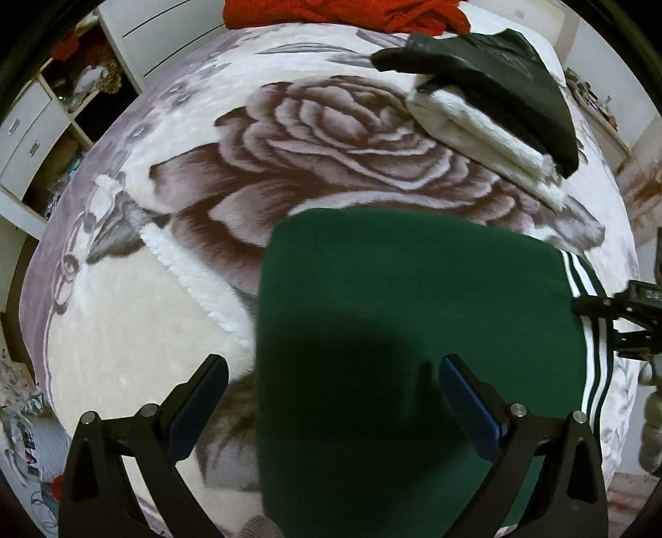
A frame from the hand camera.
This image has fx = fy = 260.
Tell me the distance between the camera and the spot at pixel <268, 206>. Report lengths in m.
0.268 metres
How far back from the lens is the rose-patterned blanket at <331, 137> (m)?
0.305 metres
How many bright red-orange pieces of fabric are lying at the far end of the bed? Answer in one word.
One
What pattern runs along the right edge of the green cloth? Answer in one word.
Stripes
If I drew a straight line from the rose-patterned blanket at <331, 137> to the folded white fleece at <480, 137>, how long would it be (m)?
0.206 metres
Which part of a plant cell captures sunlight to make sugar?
The chloroplast
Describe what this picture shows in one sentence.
A gripper's two dark jaws reach over a bed with a large flower-patterned blanket, where a green cloth lies in front and white, black and red fabrics lie farther back.
